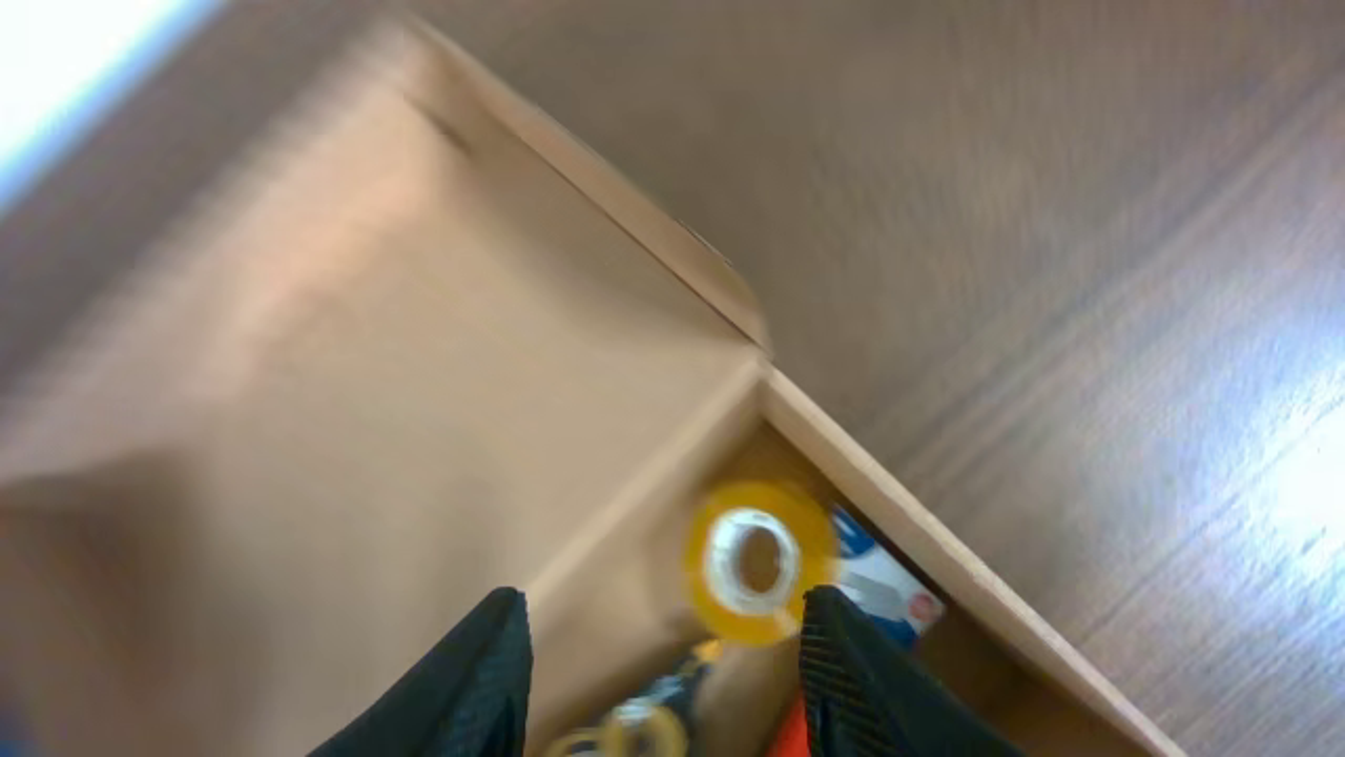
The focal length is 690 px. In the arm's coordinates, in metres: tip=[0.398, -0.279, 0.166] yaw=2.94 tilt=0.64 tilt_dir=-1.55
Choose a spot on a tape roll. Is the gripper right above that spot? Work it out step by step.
Tape roll: at (759, 558)
Where the gripper would land: (739, 545)
Error right in the image ≈ 0.007 m
Error up in the image ≈ -0.005 m
Image right, in the arm's axes = (cos(yaw), sin(yaw)) = (cos(2.94), sin(2.94)) = (-0.980, 0.200)
Image up, in the arm's axes = (-sin(yaw), cos(yaw)) = (-0.200, -0.980)
Move = error right · image right + error up · image up = 0.007 · (-0.980, 0.200) + (-0.005) · (-0.200, -0.980) = (-0.006, 0.006) m
Target = tip + move = (0.398, -0.279) + (-0.006, 0.006) = (0.392, -0.273) m
Distance to move = √((-0.006)² + 0.006²) = 0.008 m
Lined up (within 0.02 m)? 0.008 < 0.02, so yes
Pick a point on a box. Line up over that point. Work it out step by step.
Box: at (408, 392)
Where the gripper would land: (739, 545)
Error right in the image ≈ -0.096 m
Error up in the image ≈ 0.048 m
Image right, in the arm's axes = (cos(yaw), sin(yaw)) = (cos(2.94), sin(2.94)) = (-0.980, 0.200)
Image up, in the arm's axes = (-sin(yaw), cos(yaw)) = (-0.200, -0.980)
Move = error right · image right + error up · image up = -0.096 · (-0.980, 0.200) + 0.048 · (-0.200, -0.980) = (0.084, -0.066) m
Target = tip + move = (0.398, -0.279) + (0.084, -0.066) = (0.482, -0.345) m
Distance to move = √(0.084² + (-0.066)²) = 0.107 m
Lined up before moving (within 0.02 m)? 0.107 ≥ 0.02, so no
